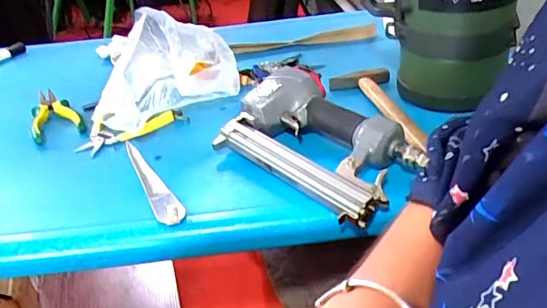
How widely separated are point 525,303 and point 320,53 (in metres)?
0.716

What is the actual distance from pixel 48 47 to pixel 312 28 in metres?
0.542

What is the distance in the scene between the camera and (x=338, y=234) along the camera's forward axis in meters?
0.484

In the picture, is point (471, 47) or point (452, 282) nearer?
point (452, 282)

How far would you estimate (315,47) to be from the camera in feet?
2.787

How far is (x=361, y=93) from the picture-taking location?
700 millimetres

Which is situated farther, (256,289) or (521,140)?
(256,289)

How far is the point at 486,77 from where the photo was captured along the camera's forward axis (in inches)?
24.36

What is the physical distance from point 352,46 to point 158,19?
0.382 m

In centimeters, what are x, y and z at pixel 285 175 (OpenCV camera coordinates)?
(1.3, 2.3, 50.5)

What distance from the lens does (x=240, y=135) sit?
21.92 inches

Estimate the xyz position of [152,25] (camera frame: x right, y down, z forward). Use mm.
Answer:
(-169, -179, 640)

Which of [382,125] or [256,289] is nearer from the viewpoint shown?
[382,125]

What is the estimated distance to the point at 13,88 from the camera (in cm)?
78.3

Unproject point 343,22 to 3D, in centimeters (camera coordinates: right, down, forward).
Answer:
(14.9, -27.7, 97.5)

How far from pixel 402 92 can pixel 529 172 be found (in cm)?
49.4

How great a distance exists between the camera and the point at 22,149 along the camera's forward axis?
2.053 feet

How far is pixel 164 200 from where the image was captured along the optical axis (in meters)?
0.500

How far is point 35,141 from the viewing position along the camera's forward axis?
0.623 metres

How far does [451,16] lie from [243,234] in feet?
1.181

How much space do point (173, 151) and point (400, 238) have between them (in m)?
0.369

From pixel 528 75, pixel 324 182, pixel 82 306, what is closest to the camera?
pixel 528 75

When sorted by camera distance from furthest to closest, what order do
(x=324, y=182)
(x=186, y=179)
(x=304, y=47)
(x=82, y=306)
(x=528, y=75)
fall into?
(x=82, y=306), (x=304, y=47), (x=186, y=179), (x=324, y=182), (x=528, y=75)
